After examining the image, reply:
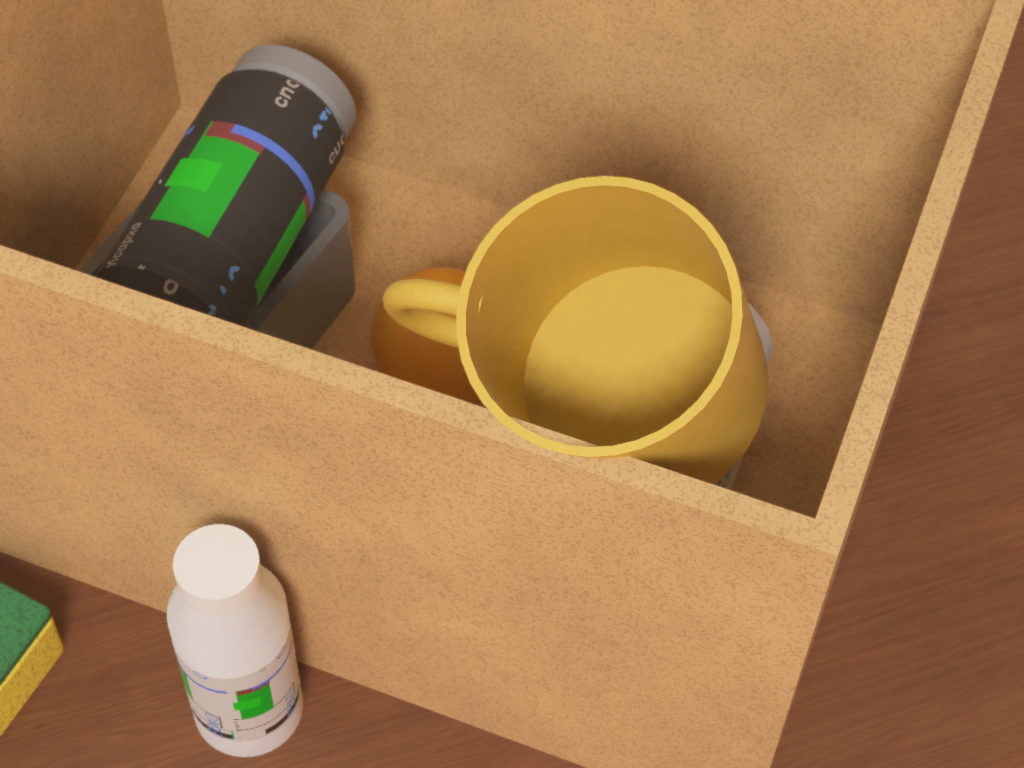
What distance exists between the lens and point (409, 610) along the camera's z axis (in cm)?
72.7

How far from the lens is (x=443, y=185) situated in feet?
3.08

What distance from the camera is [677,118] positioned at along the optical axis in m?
0.84

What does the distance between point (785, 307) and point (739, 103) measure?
122 millimetres

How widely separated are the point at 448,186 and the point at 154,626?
25.9cm

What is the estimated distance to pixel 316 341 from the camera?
0.89 meters

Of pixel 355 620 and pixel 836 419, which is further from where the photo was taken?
pixel 836 419

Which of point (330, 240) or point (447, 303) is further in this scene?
point (330, 240)

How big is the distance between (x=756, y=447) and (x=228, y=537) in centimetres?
26.6

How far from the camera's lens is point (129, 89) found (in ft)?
2.96

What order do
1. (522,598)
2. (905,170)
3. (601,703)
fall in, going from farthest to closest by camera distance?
(905,170), (601,703), (522,598)

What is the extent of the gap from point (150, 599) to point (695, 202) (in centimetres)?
29.4

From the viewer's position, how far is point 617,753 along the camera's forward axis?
29.92 inches

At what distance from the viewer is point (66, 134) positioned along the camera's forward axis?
0.86 metres

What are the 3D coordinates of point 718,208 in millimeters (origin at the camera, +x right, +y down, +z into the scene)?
(92, -78, 878)

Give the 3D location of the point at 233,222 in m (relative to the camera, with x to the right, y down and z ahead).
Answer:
(-0.111, -0.064, 0.784)

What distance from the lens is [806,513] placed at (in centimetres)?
84.5

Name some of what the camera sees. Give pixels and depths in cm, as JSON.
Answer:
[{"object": "jar", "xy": [237, 186], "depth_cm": 79.1}]
